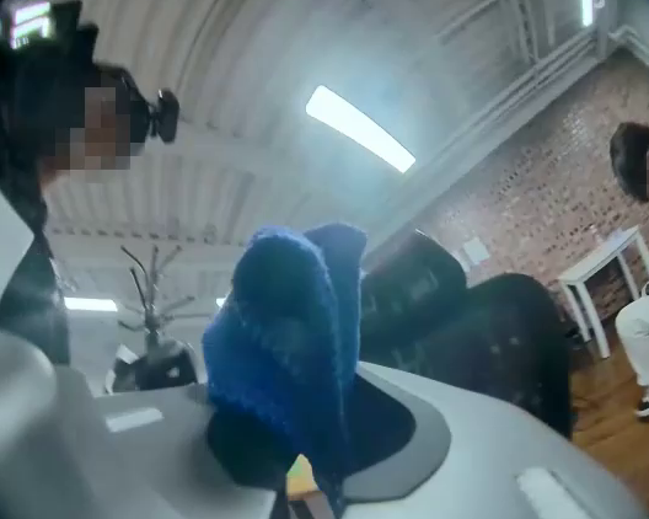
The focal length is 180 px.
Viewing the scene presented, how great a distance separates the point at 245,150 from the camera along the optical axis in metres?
1.453

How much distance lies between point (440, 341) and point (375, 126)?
1484 mm

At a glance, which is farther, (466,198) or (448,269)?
(466,198)

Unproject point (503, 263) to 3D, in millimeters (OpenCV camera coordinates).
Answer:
(1915, 16, 1510)

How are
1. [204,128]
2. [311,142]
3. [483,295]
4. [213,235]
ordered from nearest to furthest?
[483,295]
[204,128]
[311,142]
[213,235]

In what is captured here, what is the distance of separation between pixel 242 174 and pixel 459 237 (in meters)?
2.573

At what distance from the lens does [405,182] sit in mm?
2105

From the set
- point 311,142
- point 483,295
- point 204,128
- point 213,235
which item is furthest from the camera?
point 213,235

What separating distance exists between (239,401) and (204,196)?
7.830ft

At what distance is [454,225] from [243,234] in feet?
9.288

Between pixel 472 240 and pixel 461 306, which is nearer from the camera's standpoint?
pixel 461 306

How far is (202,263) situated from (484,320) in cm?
284.4

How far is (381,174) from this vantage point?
2337 millimetres

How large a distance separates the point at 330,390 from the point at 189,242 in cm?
295.0

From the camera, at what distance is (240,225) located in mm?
2452

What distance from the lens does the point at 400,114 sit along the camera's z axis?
5.417 feet

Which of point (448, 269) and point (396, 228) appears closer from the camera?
point (448, 269)

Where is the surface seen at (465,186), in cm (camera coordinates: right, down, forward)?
(170.3, -92.4, 186.3)

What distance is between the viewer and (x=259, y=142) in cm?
160.4

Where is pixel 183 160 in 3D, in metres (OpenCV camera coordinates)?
(-1.351, -0.964, 1.451)

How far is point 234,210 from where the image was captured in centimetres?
220.9

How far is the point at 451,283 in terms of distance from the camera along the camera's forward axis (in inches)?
9.94

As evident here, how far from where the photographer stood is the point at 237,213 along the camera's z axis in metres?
2.262
